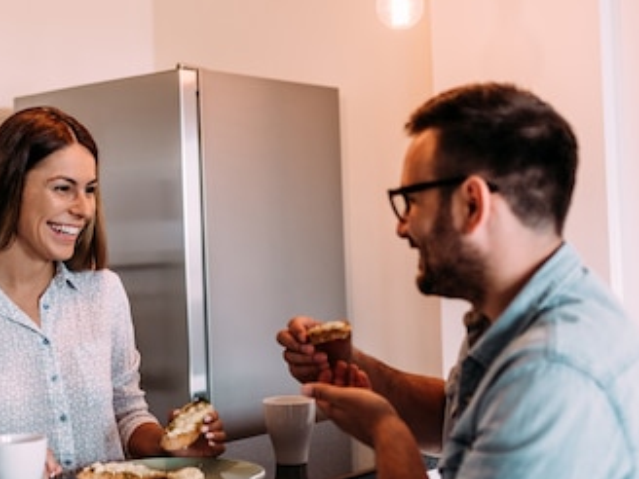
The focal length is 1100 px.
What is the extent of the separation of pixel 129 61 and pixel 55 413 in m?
1.98

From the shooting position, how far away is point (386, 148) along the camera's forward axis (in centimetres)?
311

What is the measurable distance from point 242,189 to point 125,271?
377 mm

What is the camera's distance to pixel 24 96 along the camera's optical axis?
3168mm

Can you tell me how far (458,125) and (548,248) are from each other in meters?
0.17

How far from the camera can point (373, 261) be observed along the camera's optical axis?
316 cm

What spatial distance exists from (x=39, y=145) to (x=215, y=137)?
3.27 ft

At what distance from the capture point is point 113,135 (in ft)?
9.45

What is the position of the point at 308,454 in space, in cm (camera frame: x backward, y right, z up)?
(-175, -2, -34)

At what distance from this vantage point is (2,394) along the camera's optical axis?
5.78 ft

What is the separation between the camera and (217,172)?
2.78m

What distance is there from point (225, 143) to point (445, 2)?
67cm

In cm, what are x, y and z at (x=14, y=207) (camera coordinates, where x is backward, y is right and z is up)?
(-181, -51, 5)

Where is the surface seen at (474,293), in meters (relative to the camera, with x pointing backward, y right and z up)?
(-1.27, 0.17, -0.06)

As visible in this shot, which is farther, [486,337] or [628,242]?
[628,242]

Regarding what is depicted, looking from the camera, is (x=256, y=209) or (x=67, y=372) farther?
(x=256, y=209)

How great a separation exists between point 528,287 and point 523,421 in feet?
0.56

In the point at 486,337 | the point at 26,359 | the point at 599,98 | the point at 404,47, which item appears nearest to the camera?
the point at 486,337

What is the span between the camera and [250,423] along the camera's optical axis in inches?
114

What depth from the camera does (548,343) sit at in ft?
3.72

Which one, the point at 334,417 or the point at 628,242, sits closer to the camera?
the point at 334,417

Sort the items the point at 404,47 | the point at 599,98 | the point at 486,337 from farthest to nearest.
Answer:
1. the point at 404,47
2. the point at 599,98
3. the point at 486,337

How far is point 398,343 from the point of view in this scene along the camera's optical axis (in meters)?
3.09
